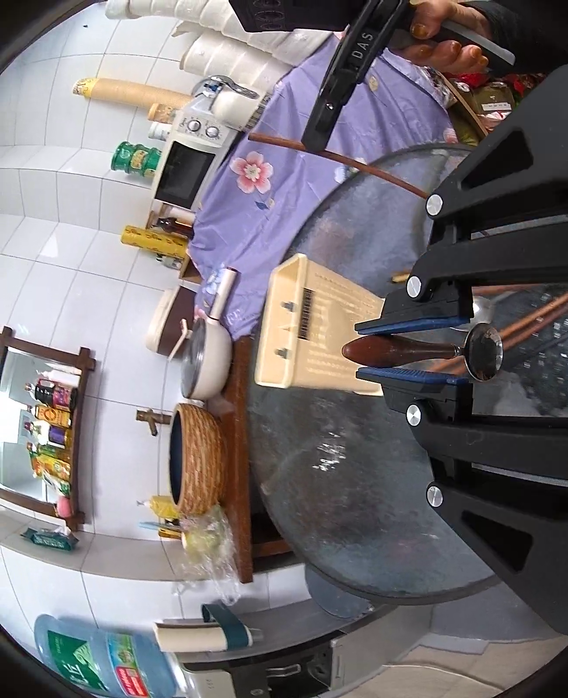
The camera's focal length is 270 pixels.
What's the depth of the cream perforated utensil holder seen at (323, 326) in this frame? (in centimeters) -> 27.9
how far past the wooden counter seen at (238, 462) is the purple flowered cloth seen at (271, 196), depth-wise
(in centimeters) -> 11.7
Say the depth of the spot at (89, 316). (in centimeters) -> 97.2
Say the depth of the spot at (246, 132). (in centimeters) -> 66.6
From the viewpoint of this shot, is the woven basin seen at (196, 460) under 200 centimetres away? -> yep
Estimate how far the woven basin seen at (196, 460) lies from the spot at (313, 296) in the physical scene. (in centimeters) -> 61.2
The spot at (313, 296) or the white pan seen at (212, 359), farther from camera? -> white pan seen at (212, 359)
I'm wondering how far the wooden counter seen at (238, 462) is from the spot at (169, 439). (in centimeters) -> 42.7
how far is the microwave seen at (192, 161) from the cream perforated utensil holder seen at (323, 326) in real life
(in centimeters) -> 96.1
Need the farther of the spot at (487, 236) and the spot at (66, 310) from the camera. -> spot at (66, 310)
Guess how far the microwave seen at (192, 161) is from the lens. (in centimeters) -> 78.7
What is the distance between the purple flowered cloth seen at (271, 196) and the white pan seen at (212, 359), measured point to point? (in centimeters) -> 58.4
